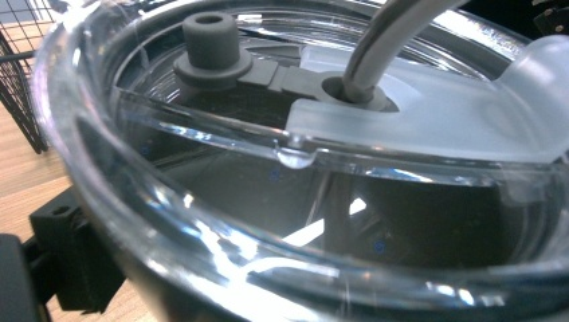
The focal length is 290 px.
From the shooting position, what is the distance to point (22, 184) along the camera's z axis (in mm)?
212

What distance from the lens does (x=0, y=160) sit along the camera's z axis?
224 millimetres

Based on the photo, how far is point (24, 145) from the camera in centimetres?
23.7

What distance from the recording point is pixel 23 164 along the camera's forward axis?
0.22m

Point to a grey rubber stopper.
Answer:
(211,40)

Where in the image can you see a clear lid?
(430, 121)

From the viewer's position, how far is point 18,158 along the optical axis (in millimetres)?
227

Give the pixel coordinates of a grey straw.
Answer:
(381, 47)

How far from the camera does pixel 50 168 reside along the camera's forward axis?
0.22 metres

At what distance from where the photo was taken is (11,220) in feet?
0.63
